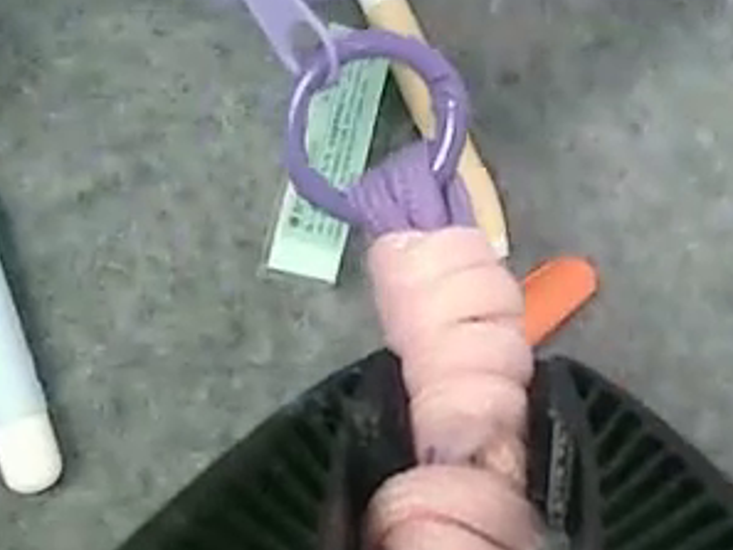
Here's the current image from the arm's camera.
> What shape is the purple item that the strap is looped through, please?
A round ring
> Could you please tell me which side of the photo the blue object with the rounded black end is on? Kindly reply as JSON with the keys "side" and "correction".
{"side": "left", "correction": "The rounded end is white, not black."}
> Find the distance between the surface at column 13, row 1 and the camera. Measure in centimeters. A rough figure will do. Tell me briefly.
About 26 centimeters.
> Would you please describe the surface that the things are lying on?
They are lying on a mottled grey surface.
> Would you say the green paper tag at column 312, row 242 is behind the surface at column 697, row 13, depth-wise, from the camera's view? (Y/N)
N
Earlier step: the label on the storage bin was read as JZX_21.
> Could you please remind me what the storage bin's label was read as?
The storage bin's label was read as JZX_21.
